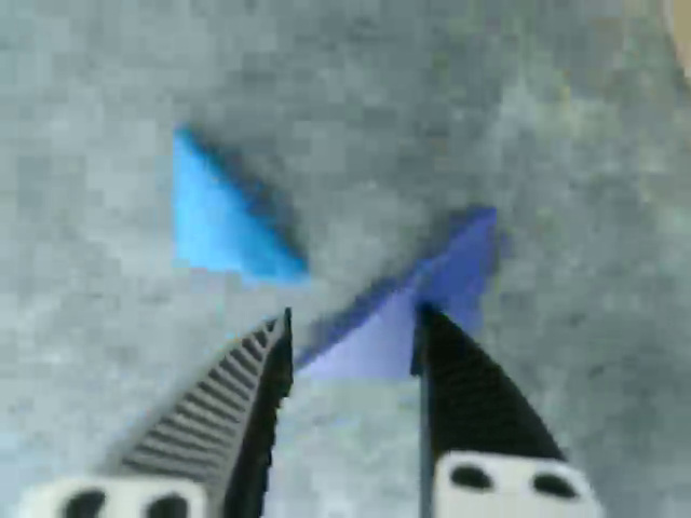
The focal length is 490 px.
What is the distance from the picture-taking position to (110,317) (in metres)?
0.141

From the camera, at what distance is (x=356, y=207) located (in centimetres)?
12.5

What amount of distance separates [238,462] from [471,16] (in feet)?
0.339

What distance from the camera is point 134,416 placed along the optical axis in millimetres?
155

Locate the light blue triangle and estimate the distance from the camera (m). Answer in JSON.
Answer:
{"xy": [221, 221], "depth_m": 0.125}

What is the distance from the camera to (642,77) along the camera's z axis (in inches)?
4.34

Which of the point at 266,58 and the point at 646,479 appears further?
the point at 646,479

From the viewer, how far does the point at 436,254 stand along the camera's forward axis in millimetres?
131

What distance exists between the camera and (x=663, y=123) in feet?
0.373

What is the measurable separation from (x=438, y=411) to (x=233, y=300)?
70 millimetres

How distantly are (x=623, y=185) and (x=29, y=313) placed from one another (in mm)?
165

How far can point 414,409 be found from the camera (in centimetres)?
15.1

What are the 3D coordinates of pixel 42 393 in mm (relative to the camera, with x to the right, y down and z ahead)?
(-94, 41, 152)

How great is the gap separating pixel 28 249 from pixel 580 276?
15.1 centimetres

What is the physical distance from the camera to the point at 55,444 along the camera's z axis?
158 millimetres

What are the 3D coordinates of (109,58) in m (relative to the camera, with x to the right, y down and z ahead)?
(-0.057, -0.049, 0.118)

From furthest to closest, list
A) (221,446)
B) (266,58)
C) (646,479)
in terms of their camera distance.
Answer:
(646,479)
(266,58)
(221,446)

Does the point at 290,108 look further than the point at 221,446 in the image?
Yes
